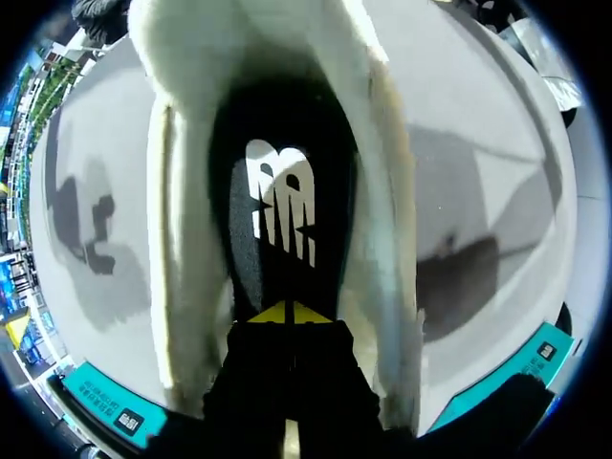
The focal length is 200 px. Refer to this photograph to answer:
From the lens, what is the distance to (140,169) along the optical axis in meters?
0.13

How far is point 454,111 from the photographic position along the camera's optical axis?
0.387 ft

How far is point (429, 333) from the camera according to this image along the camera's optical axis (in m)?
0.14

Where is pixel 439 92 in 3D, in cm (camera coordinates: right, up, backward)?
(12.5, 12.2, -11.6)

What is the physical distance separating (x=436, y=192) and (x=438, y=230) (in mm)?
30

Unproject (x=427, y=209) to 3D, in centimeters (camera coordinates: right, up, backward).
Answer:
(9.7, 1.4, -13.1)

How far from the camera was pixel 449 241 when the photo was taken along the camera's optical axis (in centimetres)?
13.3

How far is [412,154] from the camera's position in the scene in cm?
12.5

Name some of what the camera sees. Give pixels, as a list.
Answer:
- insole (278, 201)

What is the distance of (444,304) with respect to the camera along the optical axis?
0.457 feet

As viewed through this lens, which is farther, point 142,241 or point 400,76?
point 142,241

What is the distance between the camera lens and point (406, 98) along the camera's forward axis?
4.71 inches

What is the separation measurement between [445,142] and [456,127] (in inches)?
0.99

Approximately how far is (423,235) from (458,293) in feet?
0.25

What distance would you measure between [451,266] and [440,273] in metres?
0.01

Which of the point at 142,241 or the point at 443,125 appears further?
the point at 142,241

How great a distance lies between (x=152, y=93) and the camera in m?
0.12

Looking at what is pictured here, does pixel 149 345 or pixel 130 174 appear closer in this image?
pixel 130 174
